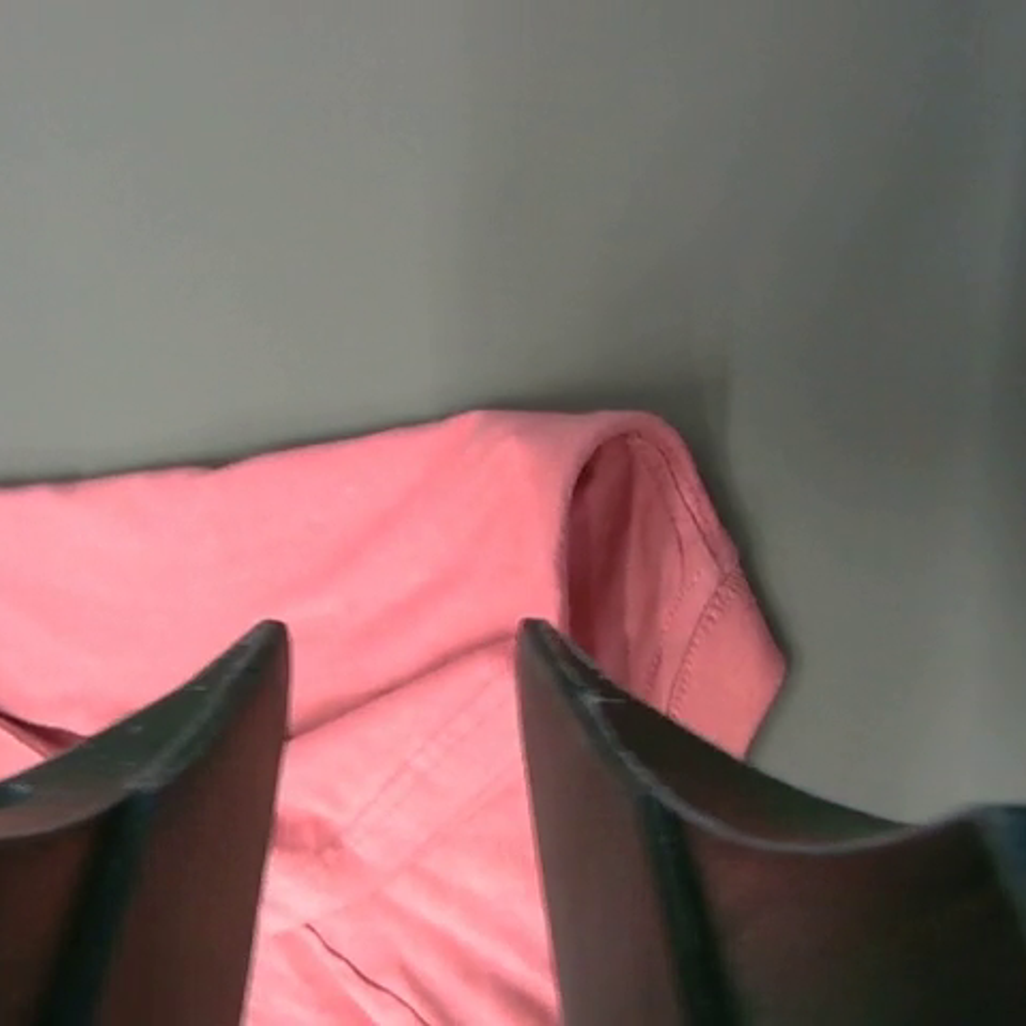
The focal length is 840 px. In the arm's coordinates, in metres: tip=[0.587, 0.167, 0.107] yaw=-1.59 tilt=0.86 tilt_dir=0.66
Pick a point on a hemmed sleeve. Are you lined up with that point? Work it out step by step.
Hemmed sleeve: at (680, 580)
Spot straight below the gripper: (583, 544)
Gap right in the image ~ 0.024 m
Gap up in the image ~ -0.005 m
Image right, in the arm's axes = (cos(yaw), sin(yaw)) = (cos(-1.59), sin(-1.59)) = (-0.019, -1.000)
Image up, in the arm's axes = (-sin(yaw), cos(yaw)) = (1.000, -0.019)
Move = gap right * image right + gap up * image up = 0.024 * (-0.019, -1.000) + (-0.005) * (1.000, -0.019) = (-0.005, -0.024) m
New position = tip + move = (0.587, 0.167) + (-0.005, -0.024) = (0.582, 0.143) m
Length of the move = sqrt((-0.005)**2 + (-0.024)**2) = 0.025 m
Lined up (within 0.02 m)? 0.025 >= 0.02, so no
